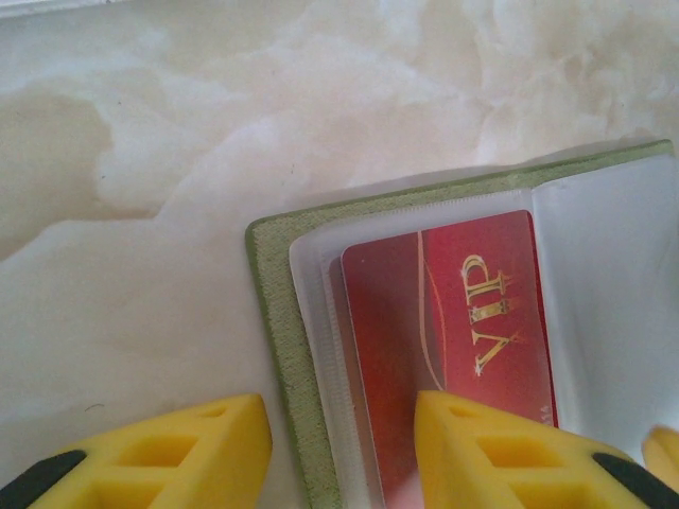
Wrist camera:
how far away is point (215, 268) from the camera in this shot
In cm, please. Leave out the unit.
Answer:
8.8
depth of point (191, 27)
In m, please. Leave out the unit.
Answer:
0.085
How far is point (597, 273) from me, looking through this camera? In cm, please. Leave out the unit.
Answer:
13.4
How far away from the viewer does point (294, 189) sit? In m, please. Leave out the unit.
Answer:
0.094
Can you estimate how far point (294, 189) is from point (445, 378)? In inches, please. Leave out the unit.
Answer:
2.3
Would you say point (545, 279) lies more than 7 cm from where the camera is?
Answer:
Yep.
